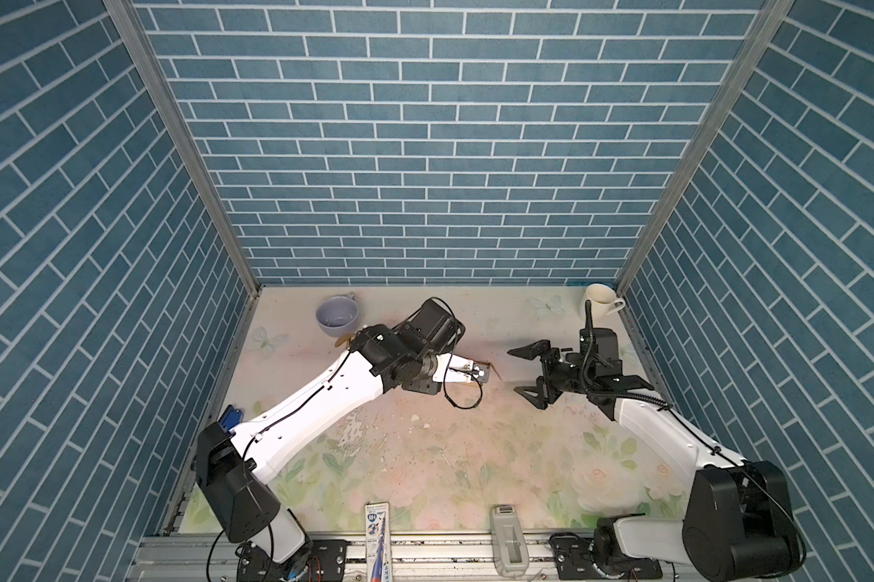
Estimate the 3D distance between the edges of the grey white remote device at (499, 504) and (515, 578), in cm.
12.9
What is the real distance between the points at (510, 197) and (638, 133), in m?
0.320
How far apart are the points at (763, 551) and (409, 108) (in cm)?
93.9
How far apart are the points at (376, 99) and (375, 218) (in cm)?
31.2
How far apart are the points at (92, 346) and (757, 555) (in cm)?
98.4
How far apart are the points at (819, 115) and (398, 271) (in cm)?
97.1
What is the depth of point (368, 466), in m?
0.870
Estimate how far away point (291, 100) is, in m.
0.852
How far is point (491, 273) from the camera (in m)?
1.247
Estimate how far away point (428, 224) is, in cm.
110.1
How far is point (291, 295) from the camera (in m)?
1.237
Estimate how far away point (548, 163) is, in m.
0.963
